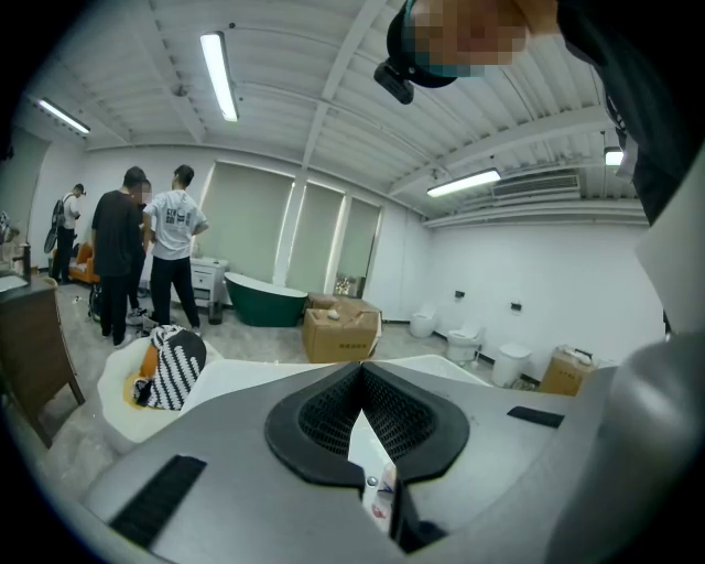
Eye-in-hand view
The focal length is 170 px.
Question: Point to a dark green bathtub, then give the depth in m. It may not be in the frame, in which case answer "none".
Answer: (262,301), 1.87 meters

